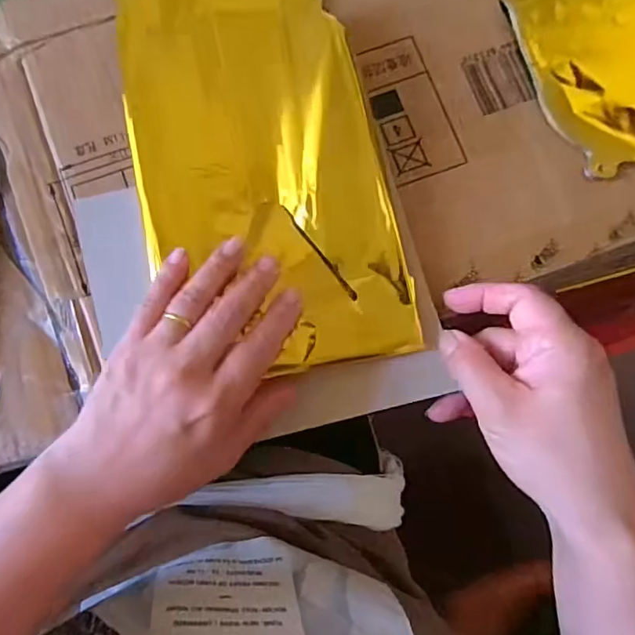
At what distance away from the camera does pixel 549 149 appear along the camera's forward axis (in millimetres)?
352

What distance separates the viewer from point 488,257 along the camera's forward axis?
0.337m

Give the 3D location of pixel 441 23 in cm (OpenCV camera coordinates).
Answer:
(7.5, -18.6, 35.1)

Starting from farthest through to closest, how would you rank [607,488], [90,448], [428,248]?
[428,248]
[607,488]
[90,448]

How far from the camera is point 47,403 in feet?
0.921

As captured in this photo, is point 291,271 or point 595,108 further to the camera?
point 595,108

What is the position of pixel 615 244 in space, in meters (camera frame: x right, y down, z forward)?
(0.175, -0.044, 0.350)

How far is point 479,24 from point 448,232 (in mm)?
138

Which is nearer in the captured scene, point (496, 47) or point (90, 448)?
point (90, 448)

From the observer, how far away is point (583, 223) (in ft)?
1.145

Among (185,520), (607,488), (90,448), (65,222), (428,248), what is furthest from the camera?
(185,520)

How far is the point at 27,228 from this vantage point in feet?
0.955

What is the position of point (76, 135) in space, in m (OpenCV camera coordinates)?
(-0.149, -0.113, 0.304)

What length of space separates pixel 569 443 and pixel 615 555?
0.175ft

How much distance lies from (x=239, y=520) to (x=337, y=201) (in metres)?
0.246

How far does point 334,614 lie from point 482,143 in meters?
0.300

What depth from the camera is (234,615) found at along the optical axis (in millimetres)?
303

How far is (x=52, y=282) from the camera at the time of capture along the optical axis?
11.38 inches

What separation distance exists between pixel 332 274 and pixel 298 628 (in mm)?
205

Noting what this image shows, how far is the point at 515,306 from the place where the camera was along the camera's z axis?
297 mm

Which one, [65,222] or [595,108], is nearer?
[65,222]

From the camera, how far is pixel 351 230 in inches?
11.99

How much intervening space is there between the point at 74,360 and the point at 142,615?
6.00 inches
